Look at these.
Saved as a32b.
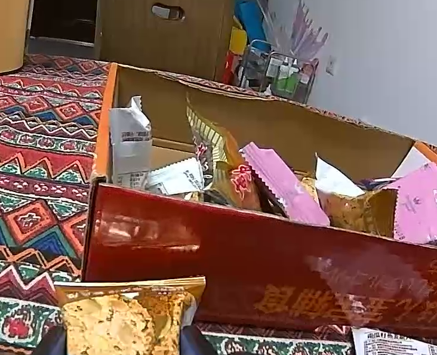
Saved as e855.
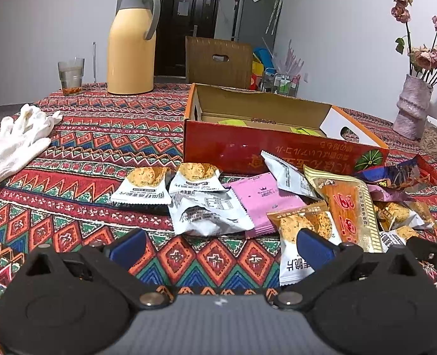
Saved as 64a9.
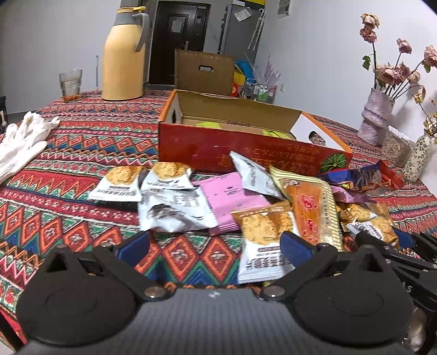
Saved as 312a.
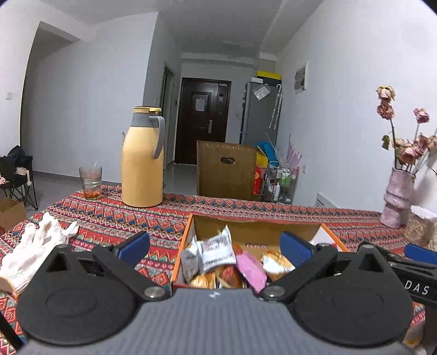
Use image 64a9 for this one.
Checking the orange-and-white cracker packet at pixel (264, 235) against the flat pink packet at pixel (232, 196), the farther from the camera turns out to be the flat pink packet.
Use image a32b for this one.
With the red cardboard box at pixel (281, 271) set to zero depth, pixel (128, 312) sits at -5.5 centimetres.
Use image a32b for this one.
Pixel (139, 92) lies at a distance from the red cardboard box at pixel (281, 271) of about 23.2 centimetres.
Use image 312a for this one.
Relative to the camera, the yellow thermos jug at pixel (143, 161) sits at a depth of 56.9 centimetres.
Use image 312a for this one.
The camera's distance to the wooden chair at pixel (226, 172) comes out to 125.8 centimetres.
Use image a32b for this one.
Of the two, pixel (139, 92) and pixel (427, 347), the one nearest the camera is pixel (427, 347).
